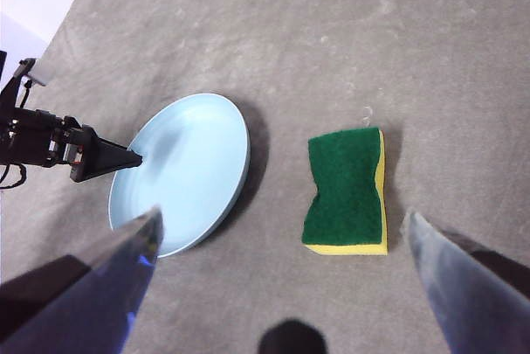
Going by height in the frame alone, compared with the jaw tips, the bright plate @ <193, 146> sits higher.
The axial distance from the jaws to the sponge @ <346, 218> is 151 mm.
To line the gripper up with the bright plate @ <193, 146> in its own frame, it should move 113 mm left and 105 mm down.
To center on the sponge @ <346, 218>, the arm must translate right.
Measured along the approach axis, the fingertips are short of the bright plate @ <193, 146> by 332 mm.
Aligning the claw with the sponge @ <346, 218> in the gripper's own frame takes 47 mm right and 94 mm down.
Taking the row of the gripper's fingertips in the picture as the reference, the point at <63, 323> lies below it.
